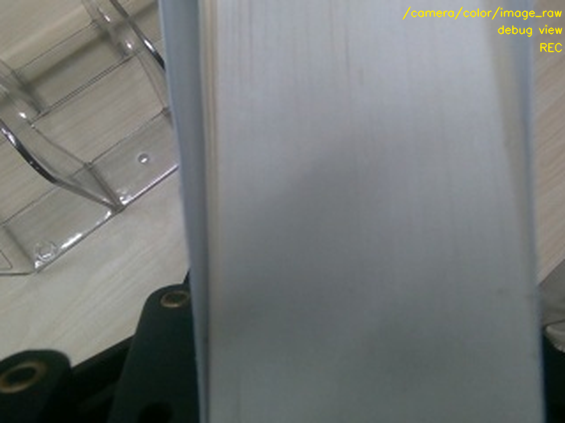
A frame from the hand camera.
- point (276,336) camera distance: 0.06 m
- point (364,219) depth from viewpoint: 0.06 m
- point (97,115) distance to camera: 0.31 m
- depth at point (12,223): 0.29 m
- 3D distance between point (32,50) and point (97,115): 0.08 m
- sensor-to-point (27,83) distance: 0.30 m
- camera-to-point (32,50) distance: 0.31 m
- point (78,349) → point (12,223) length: 0.11 m
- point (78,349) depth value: 0.29 m
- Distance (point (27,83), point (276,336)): 0.34 m
